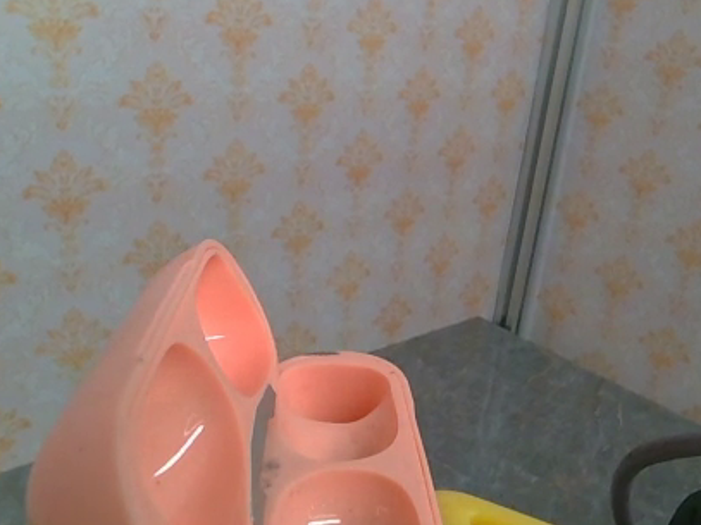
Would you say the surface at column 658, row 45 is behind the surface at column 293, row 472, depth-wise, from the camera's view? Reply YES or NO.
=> YES
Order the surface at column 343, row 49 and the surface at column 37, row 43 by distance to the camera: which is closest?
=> the surface at column 37, row 43
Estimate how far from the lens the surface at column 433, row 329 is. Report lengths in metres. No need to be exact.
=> around 0.84 m
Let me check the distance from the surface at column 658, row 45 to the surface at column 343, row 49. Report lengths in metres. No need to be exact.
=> around 0.35 m
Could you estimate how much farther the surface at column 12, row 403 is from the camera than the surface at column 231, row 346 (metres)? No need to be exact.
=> around 0.42 m
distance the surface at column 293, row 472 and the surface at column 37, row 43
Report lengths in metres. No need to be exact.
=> around 0.45 m
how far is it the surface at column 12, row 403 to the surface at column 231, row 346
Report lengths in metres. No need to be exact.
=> around 0.50 m
